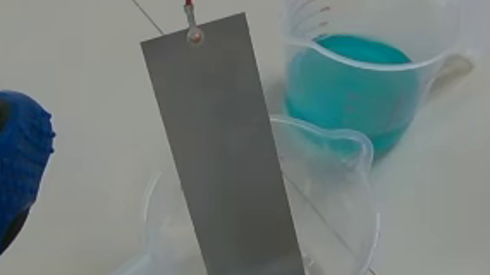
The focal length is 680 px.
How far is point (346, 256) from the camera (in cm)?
34.6
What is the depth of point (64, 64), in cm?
42.0
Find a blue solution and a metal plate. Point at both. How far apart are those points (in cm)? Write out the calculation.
Blue solution: pixel (330, 93), depth ≈ 35.2 cm
Metal plate: pixel (208, 90), depth ≈ 27.8 cm
Difference in the image plane ≈ 5.8 cm
Depth difference = 35.2 - 27.8 = 7.4 cm
Straight-line distance = √(difference in the image plane² + depth difference²) = √(5.8² + 7.4²) = 9.4 cm
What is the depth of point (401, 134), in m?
0.39
